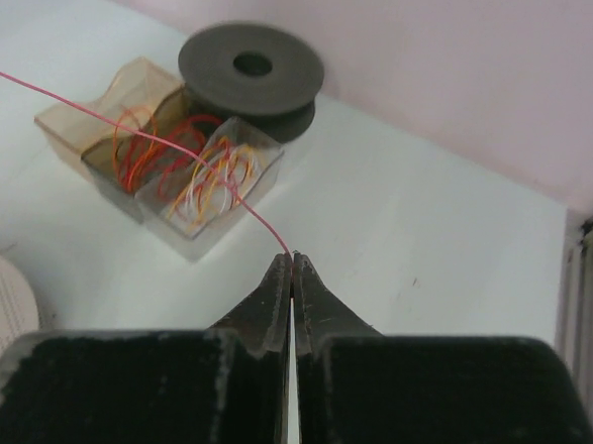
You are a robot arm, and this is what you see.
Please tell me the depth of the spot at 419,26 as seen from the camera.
About 49.9 cm.
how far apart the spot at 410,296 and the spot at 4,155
About 52.2 cm apart.
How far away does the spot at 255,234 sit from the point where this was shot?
Estimated at 47.5 cm.
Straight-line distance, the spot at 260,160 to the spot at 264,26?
Straight line: 24.5 cm.
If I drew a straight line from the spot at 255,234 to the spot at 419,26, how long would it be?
About 33.7 cm.
